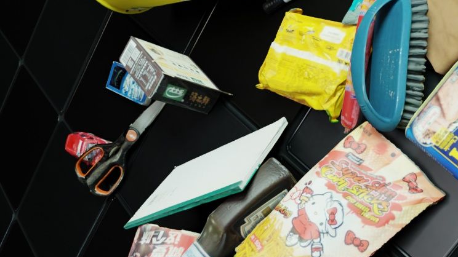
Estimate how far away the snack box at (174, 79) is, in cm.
79.7
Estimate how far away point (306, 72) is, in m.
0.650
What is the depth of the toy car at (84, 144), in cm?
99.5
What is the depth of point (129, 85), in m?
0.935
